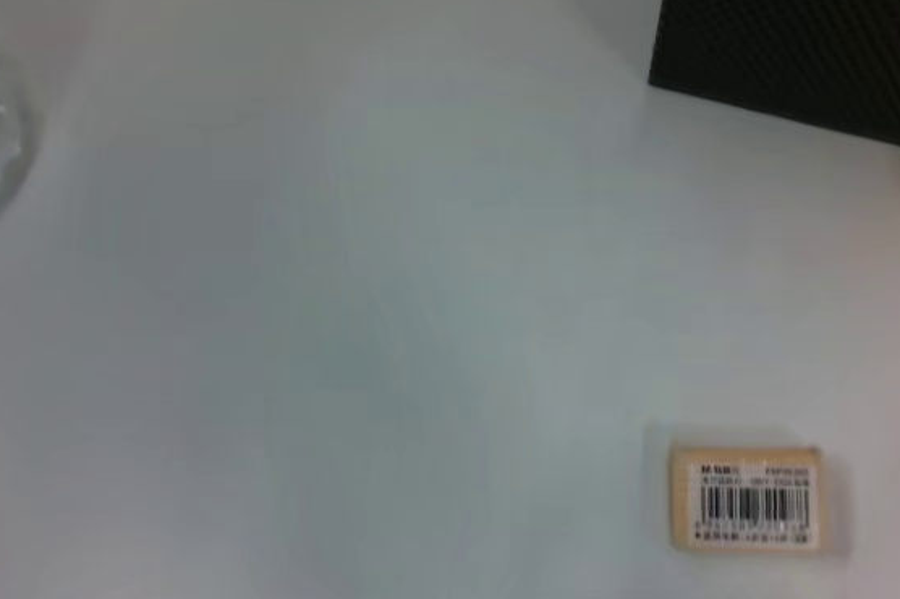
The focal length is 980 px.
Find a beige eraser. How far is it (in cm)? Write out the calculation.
Location: (742, 499)
Opposite edges: (672, 500), (823, 500)
Span in pixels = 823 − 672 = 151 px
True span ≈ 3.1 cm
Distance = focal length × true span / span in pixels = 980 × 3.1 / 151 = 20.1 cm
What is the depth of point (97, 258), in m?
0.24
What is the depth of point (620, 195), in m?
0.23
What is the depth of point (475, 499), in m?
0.23
